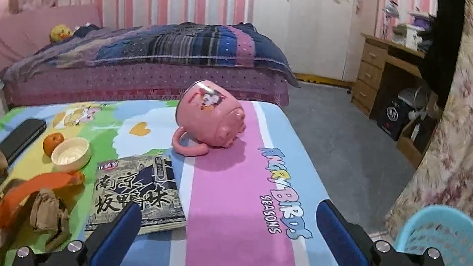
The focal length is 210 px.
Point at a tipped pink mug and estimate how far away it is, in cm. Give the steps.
Location: (213, 120)
Edge pixels: (205, 154), (215, 84)
Size in pixels = √((215 − 205)² + (154 − 84)²) = 71 px
Actual size ≈ 9.1 cm
Depth = focal length × actual size ÷ size in pixels = 210 × 9.1 ÷ 71 = 26.9 cm
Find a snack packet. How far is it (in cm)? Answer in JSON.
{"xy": [139, 196], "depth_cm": 18.9}
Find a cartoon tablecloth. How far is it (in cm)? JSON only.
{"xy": [237, 258], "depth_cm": 15.7}
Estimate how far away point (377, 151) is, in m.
1.204
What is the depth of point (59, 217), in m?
0.138
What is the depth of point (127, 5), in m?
2.364
